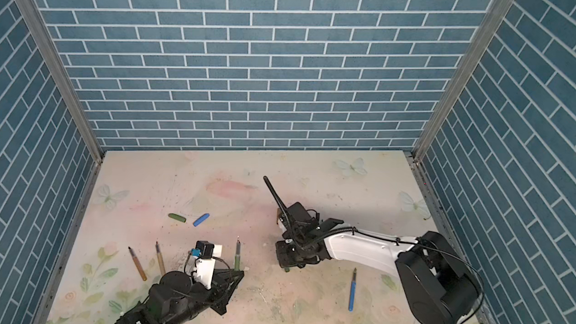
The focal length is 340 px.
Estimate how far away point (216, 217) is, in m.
1.055
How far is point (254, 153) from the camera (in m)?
1.243
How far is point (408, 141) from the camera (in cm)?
124.3
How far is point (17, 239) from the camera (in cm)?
82.9
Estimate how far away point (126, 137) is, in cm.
121.8
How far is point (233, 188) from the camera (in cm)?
113.7
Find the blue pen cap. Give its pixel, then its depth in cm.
(203, 218), 105.1 cm
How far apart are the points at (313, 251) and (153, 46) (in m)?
0.713
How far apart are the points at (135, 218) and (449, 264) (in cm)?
86.6
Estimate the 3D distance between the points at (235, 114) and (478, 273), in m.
0.877
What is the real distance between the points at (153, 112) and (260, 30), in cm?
44.6
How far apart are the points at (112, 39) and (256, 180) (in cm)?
61.2
